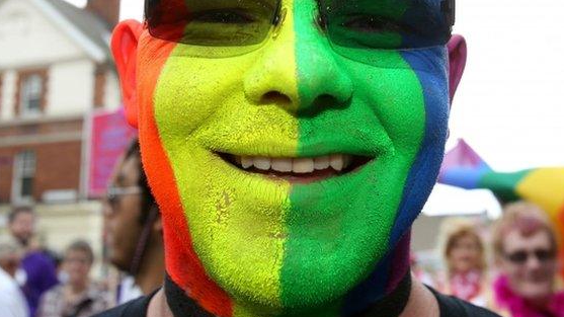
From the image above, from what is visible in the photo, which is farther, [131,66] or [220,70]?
[131,66]

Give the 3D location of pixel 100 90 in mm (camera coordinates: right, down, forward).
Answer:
(-5367, -2013, 20982)

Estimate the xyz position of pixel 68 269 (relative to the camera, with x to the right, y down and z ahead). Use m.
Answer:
(-1.67, 0.87, 5.61)

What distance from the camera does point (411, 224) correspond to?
1340mm

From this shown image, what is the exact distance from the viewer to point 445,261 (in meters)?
4.96

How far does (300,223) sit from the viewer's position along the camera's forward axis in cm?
119

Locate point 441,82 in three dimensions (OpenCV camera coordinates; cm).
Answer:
(31, -15, 137)

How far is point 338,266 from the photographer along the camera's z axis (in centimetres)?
118

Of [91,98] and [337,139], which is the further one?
[91,98]

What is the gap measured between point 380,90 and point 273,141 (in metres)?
0.22

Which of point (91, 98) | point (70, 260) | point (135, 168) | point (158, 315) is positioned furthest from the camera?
point (91, 98)

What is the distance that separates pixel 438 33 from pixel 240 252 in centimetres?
57

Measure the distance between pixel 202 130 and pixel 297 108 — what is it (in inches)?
7.5

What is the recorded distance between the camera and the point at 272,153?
1.20 metres

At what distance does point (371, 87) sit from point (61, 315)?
12.3 feet

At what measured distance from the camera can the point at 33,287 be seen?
233 inches

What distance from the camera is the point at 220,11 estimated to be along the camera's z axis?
129 centimetres

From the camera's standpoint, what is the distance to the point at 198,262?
1319mm

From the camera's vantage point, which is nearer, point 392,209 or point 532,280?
point 392,209

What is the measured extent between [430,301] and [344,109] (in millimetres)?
549

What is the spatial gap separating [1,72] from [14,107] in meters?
1.21

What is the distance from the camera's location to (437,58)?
1368mm

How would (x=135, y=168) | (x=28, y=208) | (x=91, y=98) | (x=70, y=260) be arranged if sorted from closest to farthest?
(x=135, y=168)
(x=70, y=260)
(x=28, y=208)
(x=91, y=98)
